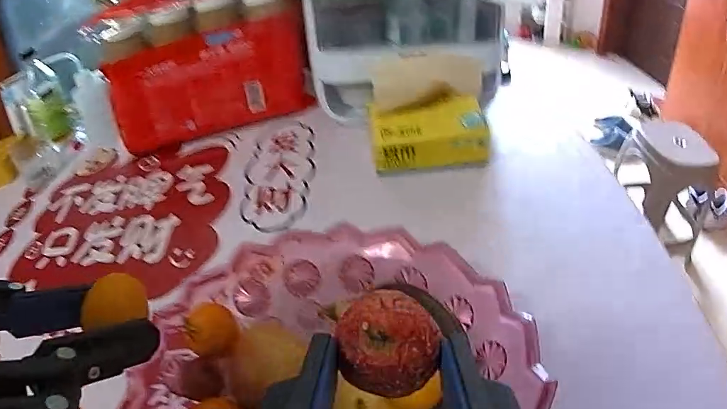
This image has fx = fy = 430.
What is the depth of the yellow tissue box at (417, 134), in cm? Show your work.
Real size ~ 13.2 cm
Edges: (371, 139), (488, 127)
Size in pixels = sqrt((488 - 371)**2 + (139 - 127)**2) = 118 px
Distance from the camera = focal length * real size / size in pixels = 430 * 13.2 / 118 = 48.1 cm
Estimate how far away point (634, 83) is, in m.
2.354
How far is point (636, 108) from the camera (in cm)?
197.2
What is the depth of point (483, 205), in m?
0.452
